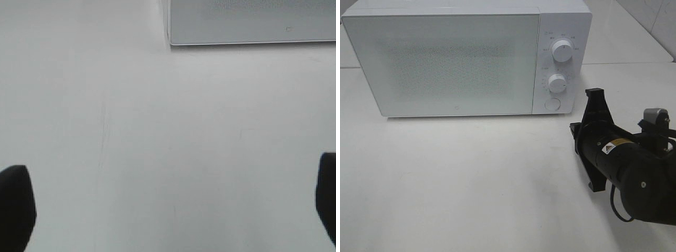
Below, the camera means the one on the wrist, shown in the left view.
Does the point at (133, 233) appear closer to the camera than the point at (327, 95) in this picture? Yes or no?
Yes.
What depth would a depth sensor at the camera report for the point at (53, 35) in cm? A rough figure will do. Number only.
57
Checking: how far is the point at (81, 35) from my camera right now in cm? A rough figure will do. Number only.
57
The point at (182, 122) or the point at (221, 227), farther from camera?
point at (182, 122)
